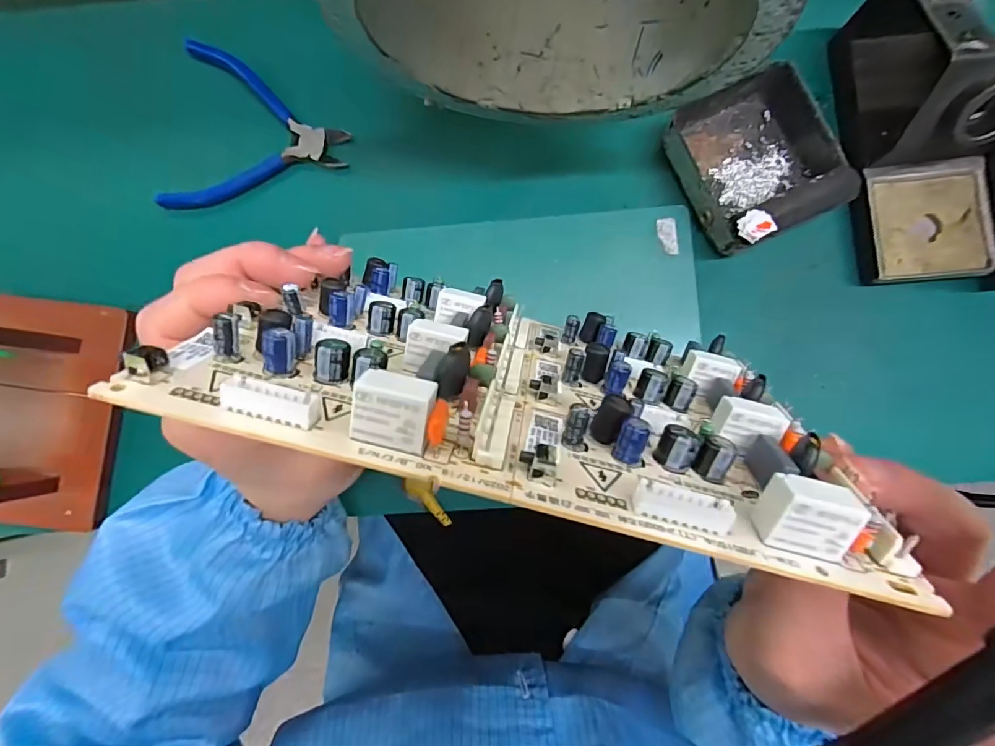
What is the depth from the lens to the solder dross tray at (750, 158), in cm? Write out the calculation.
Edge pixels: (685, 198), (829, 127)
Physical size parallel to the image plane ≈ 9.5 cm
Apparent size = √((829 − 685)² + (198 − 127)²) = 161 px
Focal length ≈ 460 px
Depth = focal length × physical size / apparent size = 460 × 9.5 / 161 = 27.1 cm
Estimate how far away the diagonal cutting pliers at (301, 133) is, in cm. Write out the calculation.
Edge pixels: (155, 202), (351, 134)
Physical size parallel to the image plane ≈ 13.4 cm
Apparent size = √((351 − 155)² + (202 − 134)²) = 207 px
Depth = focal length × physical size / apparent size = 460 × 13.4 / 207 = 29.8 cm
